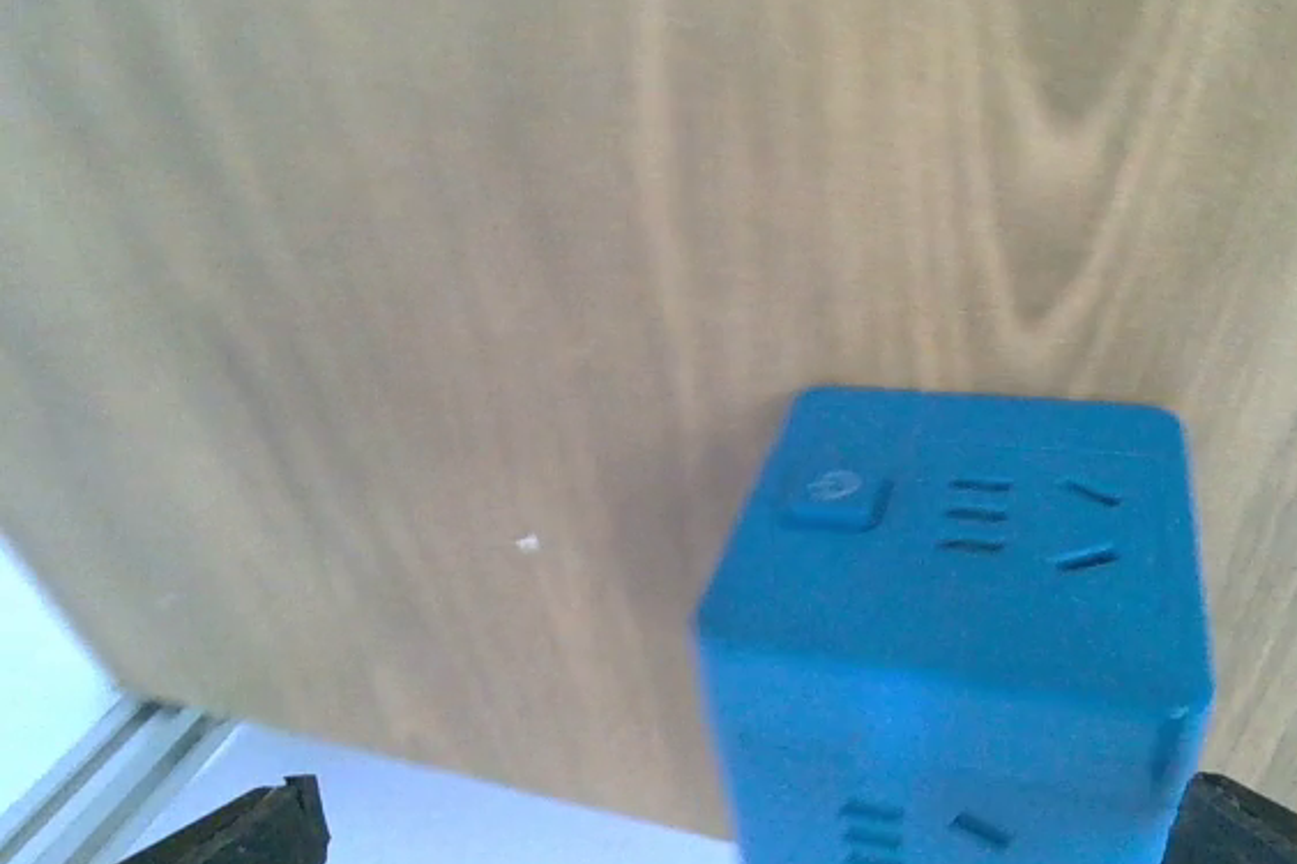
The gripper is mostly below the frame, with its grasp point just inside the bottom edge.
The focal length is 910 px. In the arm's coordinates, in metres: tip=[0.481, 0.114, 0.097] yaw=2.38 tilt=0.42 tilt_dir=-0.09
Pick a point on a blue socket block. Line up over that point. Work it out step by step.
Blue socket block: at (954, 630)
Spot straight below the gripper: (789, 701)
Offset right in the image ≈ 0.016 m
Offset up in the image ≈ 0.009 m
Image right, in the arm's axes = (cos(yaw), sin(yaw)) = (cos(2.38), sin(2.38)) = (-0.724, 0.690)
Image up, in the arm's axes = (-sin(yaw), cos(yaw)) = (-0.690, -0.724)
Move = offset right · image right + offset up · image up = 0.016 · (-0.724, 0.690) + 0.009 · (-0.690, -0.724) = (-0.018, 0.005) m
Target = tip + move = (0.481, 0.114) + (-0.018, 0.005) = (0.463, 0.119) m
Length of the move = √((-0.018)² + 0.005²) = 0.019 m
Lined up before moving (within 0.02 m)? 0.019 < 0.02, so yes
